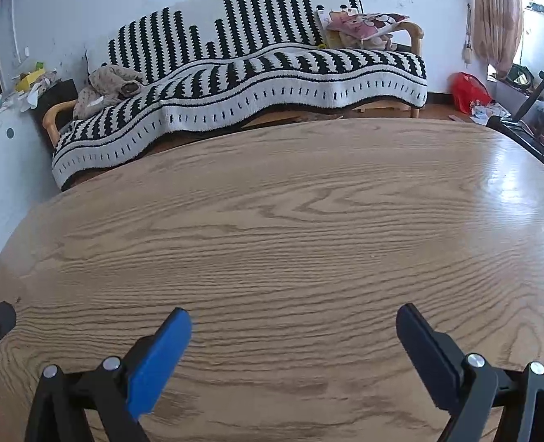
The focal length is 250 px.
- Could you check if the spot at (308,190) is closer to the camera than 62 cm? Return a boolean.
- true
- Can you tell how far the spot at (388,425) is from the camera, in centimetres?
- around 10 cm
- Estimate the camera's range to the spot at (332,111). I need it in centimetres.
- around 86 cm
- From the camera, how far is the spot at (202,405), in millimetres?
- around 123 mm
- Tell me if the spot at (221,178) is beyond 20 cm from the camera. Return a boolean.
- true
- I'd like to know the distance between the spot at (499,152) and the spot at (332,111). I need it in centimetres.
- around 66 cm
